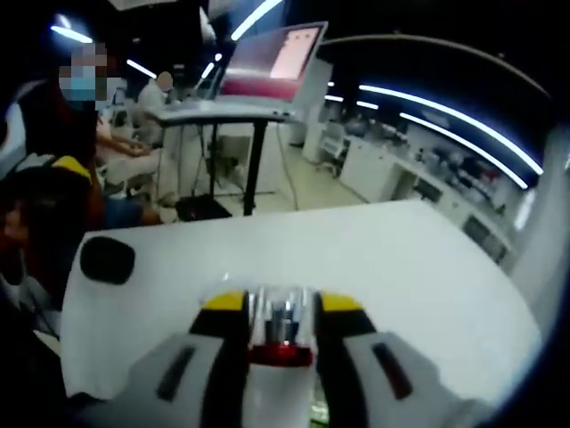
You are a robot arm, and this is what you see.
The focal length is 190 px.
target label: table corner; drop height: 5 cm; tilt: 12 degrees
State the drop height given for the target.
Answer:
5 cm
If I'm looking through this camera, how far away is the surface at (x=294, y=144) (feet)? Roughly is fine.
Answer:
approx. 14 feet
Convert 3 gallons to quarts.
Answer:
12 quarts
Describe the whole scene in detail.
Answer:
A gripper with yellow-tipped fingers holds a shiny, clear-looking object with a red band over a white tabletop that has a dark rounded patch near its left corner. Behind it, a laptop sits on a raised desk, with a person in a blue face mask on the left. The room beyond has white cabinets, cluttered counters and long strip lights on a dark ceiling.
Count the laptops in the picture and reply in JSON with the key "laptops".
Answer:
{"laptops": 1}
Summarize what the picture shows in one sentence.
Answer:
A gripper holds a shiny object above a white table in a lab-like room, with a laptop and people in the background.
